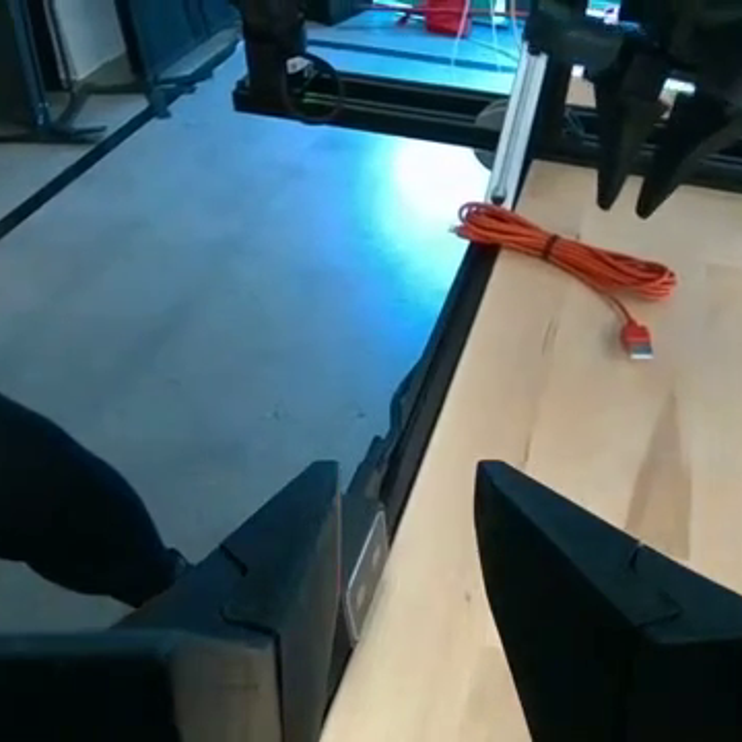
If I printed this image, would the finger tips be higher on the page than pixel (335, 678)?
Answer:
Yes
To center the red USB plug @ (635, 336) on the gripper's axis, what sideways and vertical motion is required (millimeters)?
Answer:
Right by 161 mm, down by 66 mm
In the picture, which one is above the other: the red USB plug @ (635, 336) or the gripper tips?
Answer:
The red USB plug @ (635, 336)
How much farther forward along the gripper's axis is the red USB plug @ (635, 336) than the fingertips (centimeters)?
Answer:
29.2 cm
